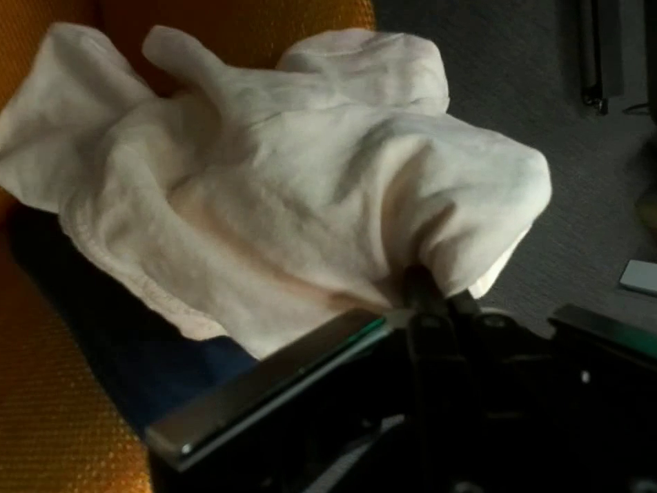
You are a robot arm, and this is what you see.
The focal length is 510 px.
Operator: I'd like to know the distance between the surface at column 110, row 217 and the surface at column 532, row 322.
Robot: about 53.9 inches
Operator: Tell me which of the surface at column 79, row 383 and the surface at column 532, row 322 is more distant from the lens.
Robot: the surface at column 532, row 322
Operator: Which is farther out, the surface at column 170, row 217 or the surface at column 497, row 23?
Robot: the surface at column 497, row 23
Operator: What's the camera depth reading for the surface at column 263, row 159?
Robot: about 7.0 inches
